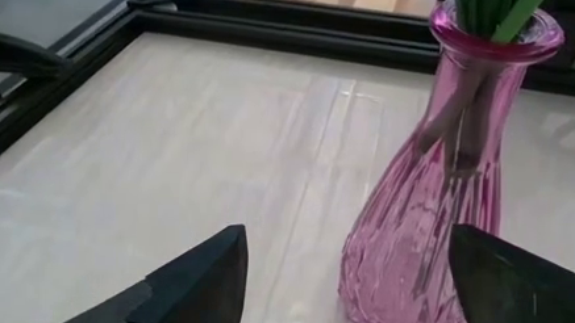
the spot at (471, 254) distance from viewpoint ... 9.1 cm
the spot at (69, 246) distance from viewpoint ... 23.5 cm
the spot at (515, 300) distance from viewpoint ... 7.5 cm
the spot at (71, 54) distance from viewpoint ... 34.8 cm
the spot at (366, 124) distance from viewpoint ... 30.8 cm
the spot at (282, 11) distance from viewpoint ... 39.3 cm
